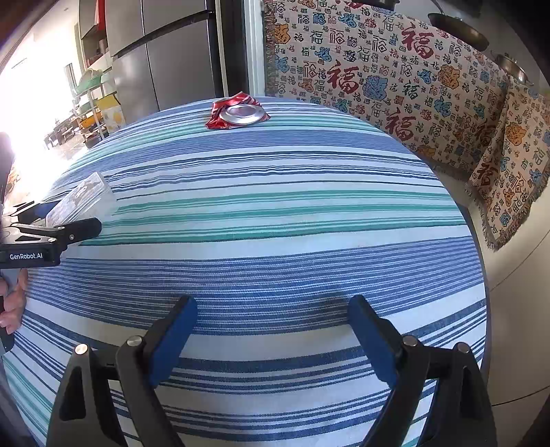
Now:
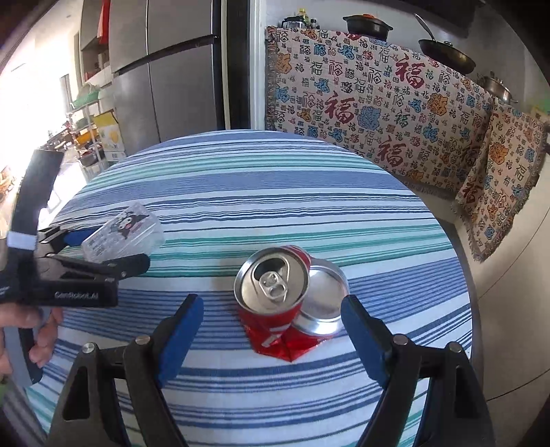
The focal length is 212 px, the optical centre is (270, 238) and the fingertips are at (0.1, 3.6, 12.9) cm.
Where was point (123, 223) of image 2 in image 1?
[79, 192]
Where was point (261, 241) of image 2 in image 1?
[212, 203]
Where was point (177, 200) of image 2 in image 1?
[140, 167]
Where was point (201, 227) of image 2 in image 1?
[153, 191]
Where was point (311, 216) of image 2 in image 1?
[280, 174]
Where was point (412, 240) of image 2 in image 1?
[414, 209]
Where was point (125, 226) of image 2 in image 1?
[79, 195]
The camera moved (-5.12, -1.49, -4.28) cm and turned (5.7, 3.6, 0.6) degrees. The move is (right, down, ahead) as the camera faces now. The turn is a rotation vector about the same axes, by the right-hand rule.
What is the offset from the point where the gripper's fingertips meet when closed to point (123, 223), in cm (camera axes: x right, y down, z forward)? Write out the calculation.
Same point in image 1: (79, 192)
Lens distortion: too large to triangulate
Estimated depth ≈ 17.9 cm
Right of the camera ≈ -15.0 cm
Down from the camera ≈ -1.5 cm
Offset = (right, down, depth) - fingertips = (-15.0, -1.5, 17.9) - (0.1, 3.6, 12.9) = (-15.1, -5.1, 5.0) cm
Would the fingertips close on that exact spot? no
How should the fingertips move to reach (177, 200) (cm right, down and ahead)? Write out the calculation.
Same point in image 1: (140, 167)
Lens distortion: too large to triangulate
Estimated depth ≈ 25.4 cm
Right of the camera ≈ -12.1 cm
Down from the camera ≈ -4.8 cm
Offset = (right, down, depth) - fingertips = (-12.1, -4.8, 25.4) - (0.1, 3.6, 12.9) = (-12.2, -8.4, 12.5) cm
Would the fingertips close on that exact spot? no
